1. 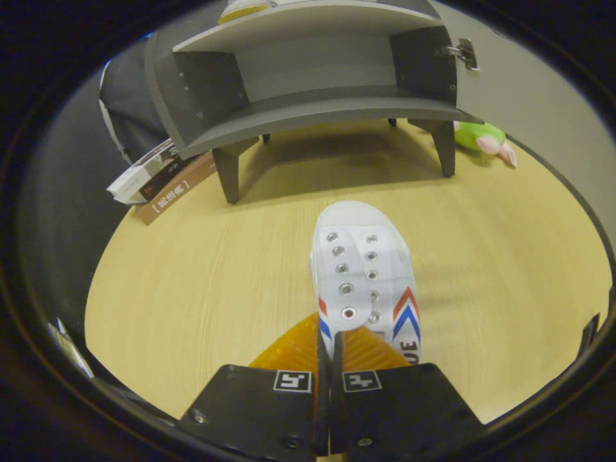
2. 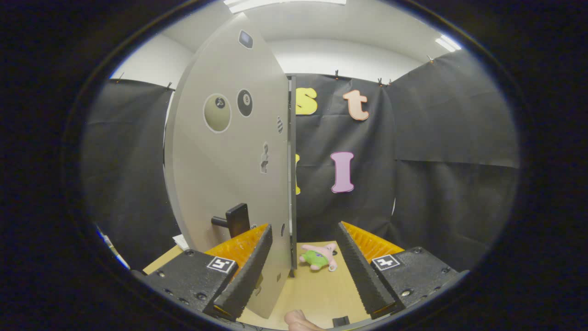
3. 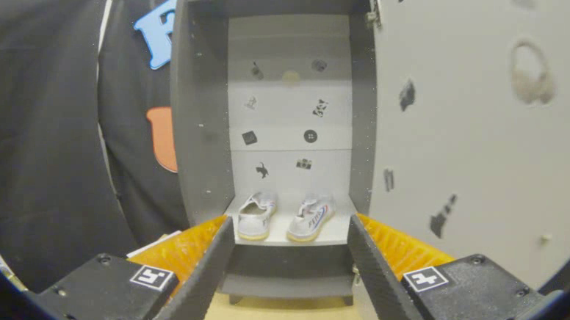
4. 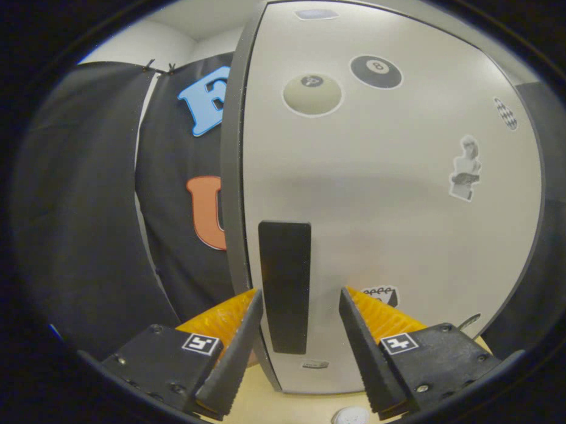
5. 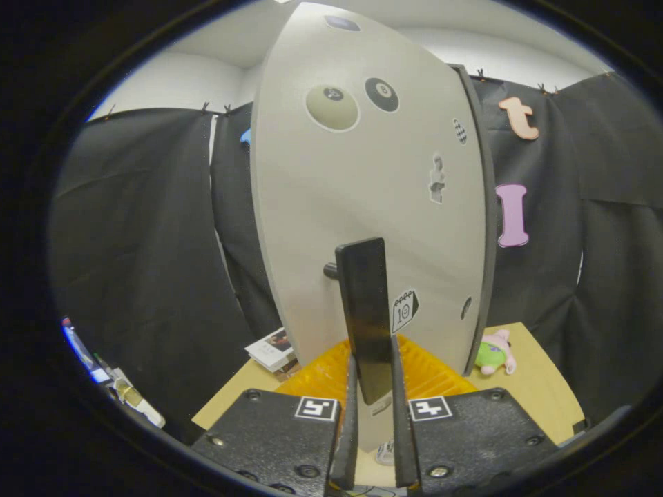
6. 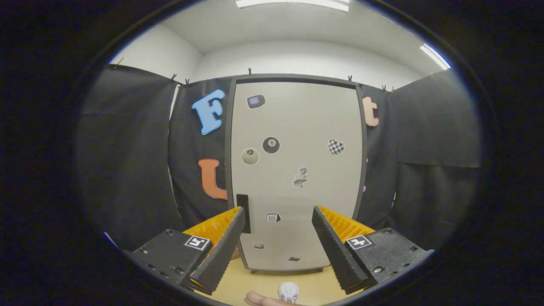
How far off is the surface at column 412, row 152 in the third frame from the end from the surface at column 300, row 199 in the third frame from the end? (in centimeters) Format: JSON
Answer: {"answer_cm": 10.1}
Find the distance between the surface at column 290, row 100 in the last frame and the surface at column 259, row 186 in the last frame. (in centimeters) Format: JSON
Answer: {"answer_cm": 26.7}
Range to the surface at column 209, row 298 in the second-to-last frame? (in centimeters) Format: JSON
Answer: {"answer_cm": 93.2}
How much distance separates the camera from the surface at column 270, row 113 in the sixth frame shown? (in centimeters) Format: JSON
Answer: {"answer_cm": 33.1}
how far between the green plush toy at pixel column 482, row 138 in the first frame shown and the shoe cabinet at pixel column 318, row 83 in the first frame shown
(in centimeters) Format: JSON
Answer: {"answer_cm": 38.7}
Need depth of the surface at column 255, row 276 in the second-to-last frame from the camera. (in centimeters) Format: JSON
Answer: {"answer_cm": 102.3}
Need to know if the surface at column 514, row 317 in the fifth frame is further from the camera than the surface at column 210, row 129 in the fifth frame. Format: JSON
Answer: {"answer": false}
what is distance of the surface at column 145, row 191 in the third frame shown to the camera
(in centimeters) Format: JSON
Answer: {"answer_cm": 89.4}
